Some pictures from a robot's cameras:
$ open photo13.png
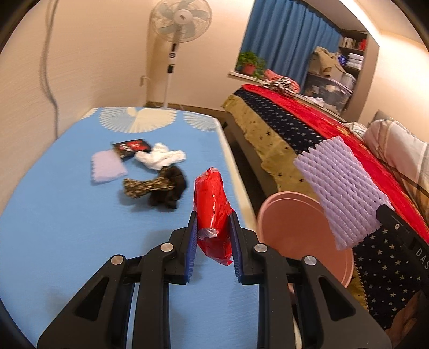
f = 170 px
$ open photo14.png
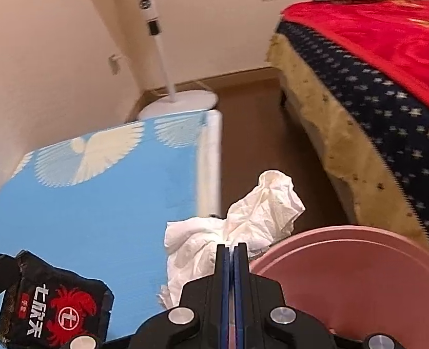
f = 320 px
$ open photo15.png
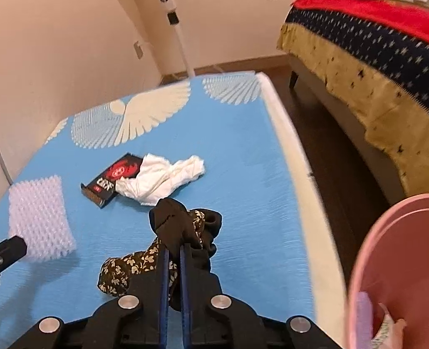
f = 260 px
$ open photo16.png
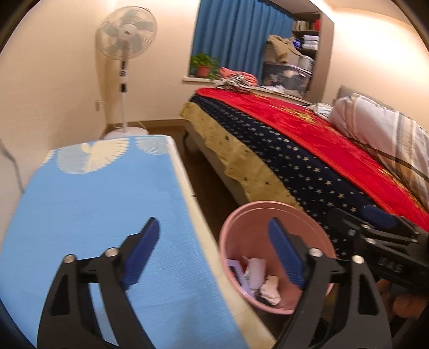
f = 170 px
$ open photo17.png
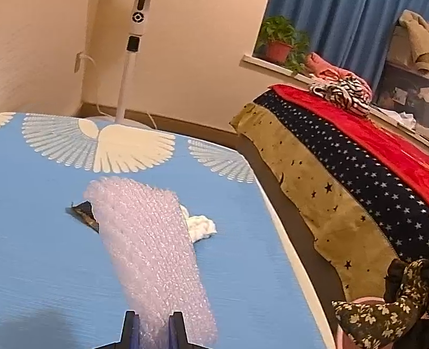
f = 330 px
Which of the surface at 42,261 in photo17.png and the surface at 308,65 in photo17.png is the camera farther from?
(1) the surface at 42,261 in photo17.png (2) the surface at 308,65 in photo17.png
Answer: 2
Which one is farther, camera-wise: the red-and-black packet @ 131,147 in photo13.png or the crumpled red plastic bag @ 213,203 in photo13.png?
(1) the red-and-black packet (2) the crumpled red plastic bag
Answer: 1
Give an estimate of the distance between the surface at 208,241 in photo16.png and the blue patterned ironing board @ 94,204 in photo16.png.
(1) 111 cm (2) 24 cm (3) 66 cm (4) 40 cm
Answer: 2
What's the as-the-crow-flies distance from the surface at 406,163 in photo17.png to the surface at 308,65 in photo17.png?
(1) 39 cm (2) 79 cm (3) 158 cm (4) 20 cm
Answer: 3
